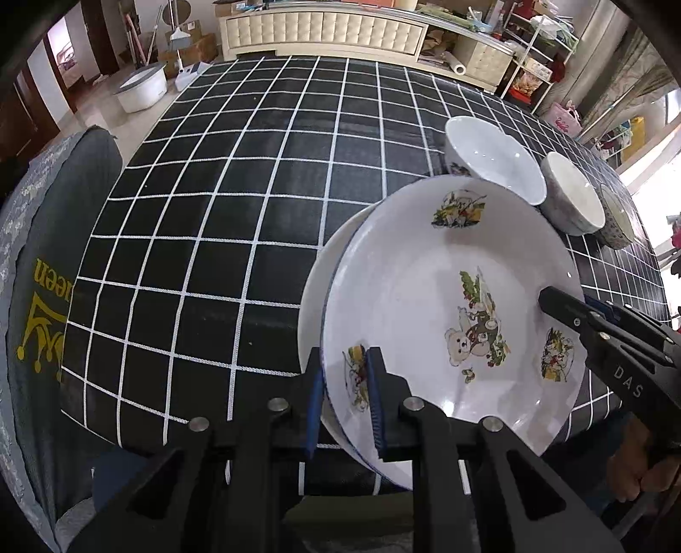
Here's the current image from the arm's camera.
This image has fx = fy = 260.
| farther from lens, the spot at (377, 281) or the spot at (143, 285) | The spot at (143, 285) |
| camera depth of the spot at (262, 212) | 191 mm |
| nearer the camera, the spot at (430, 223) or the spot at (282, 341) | The spot at (430, 223) |
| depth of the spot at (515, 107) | 338 mm |
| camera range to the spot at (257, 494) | 40 mm |
